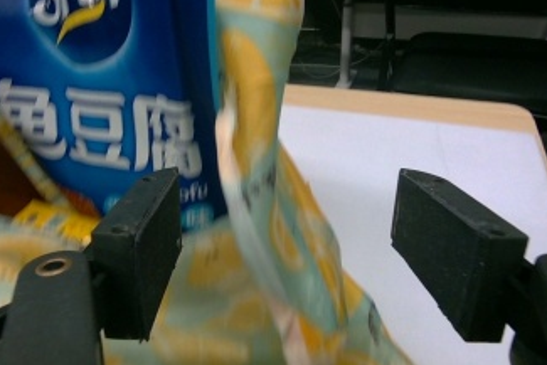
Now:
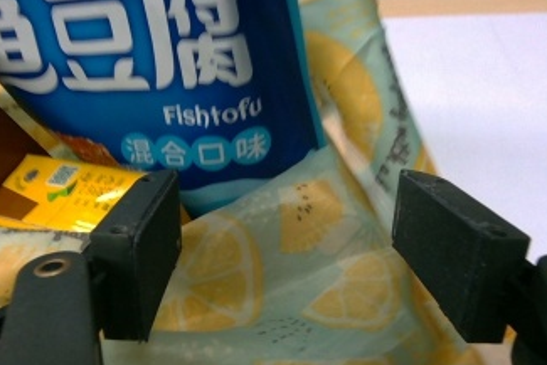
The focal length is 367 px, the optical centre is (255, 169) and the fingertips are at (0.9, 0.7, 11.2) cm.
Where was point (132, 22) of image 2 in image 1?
[124, 123]
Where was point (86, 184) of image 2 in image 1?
[72, 229]
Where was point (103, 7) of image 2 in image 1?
[107, 110]
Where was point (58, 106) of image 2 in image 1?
[61, 170]
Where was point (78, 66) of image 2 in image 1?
[81, 144]
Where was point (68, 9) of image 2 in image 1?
[82, 106]
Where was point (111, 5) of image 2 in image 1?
[112, 110]
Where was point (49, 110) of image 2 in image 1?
[55, 171]
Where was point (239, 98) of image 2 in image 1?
[191, 182]
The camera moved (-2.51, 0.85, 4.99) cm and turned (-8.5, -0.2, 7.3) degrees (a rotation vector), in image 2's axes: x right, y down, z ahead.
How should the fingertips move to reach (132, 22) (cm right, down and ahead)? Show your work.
Same point in image 1: (124, 123)
Lens distortion: small
With the camera's turn undone = (124, 123) rotated by (8.5, 0.2, -7.3) degrees = (114, 84)
Parallax in y = 84 - 22 = 62 px
Pixels from centre = 84 - 169 = -85 px
Depth = (focal length · move down - pixels from centre · move ahead) / parallax = (367 · 0.85 - (-85) · 4.99) / 62 = (311.95 - (-424.15)) / 62 = 736.1 / 62 = 11.9 cm
Right of the camera = (x - centre x) · depth / focal length = (132 - 255) · 11.9 / 367 = -4.0 cm
Down from the camera = (y - centre y) · depth / focal length = (22 - 169) · 11.9 / 367 = -4.8 cm
Offset = (right, down, depth) - fingertips = (-4.0, -4.8, 11.9) - (0.9, 0.7, 11.2) = (-4.9, -5.5, 0.7) cm
Between the fingers? no
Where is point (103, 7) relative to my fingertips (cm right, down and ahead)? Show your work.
Same point in image 1: (107, 110)
Lens distortion: small
With the camera's turn undone = (107, 110) rotated by (8.5, 0.2, -7.3) degrees = (94, 73)
Parallax in y = 73 - 7 = 66 px
Pixels from centre = 73 - 169 = -96 px
Depth = (focal length · move down - pixels from centre · move ahead) / parallax = (367 · 0.85 - (-96) · 4.99) / 66 = (311.95 - (-479.04)) / 66 = 790.99 / 66 = 12.0 cm
Right of the camera = (x - centre x) · depth / focal length = (103 - 255) · 12.0 / 367 = -5.0 cm
Down from the camera = (y - centre y) · depth / focal length = (7 - 169) · 12.0 / 367 = -5.3 cm
Offset = (right, down, depth) - fingertips = (-5.0, -5.3, 12.0) - (0.9, 0.7, 11.2) = (-5.9, -6.0, 0.8) cm
Between the fingers? no
